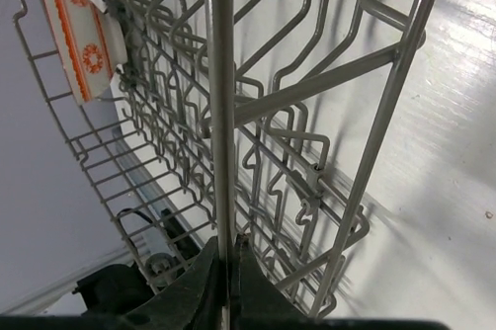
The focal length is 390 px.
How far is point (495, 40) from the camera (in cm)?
11.7
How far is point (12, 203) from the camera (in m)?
0.630
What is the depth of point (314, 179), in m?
0.218
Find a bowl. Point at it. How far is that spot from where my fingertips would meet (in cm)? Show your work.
Where the fingertips would meet: pixel (229, 245), depth ≈ 14.9 cm
Bowl: pixel (88, 36), depth ≈ 35.7 cm
Ahead = object depth - fingertip depth = 35.7 - 14.9 = 20.8 cm
Right of the fingertips ≈ -13.8 cm
Down from the fingertips ≈ -16.8 cm
Total distance = √(ahead² + right² + down²) = √(20.8² + (-13.8)² + (-16.8)²) = 30.1 cm
